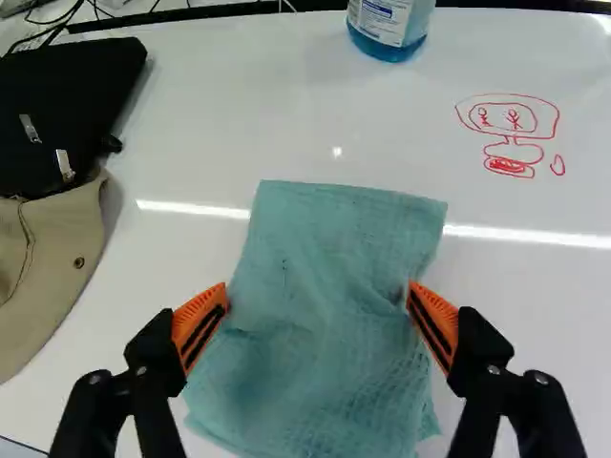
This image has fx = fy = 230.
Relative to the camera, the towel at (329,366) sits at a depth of 0.18 m.
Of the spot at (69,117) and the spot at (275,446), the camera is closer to the spot at (275,446).
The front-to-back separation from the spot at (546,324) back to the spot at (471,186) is 0.05 m.
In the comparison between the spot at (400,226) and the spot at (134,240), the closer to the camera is the spot at (400,226).
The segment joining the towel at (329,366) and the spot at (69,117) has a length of 0.40 m.
